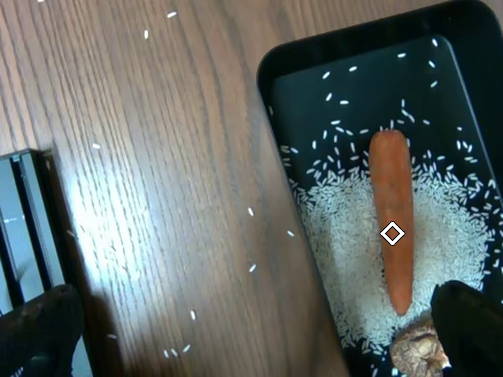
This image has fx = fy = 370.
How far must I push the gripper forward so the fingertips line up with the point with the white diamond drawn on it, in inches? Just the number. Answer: 5.9
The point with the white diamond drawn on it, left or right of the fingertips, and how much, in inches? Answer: right by 3.8
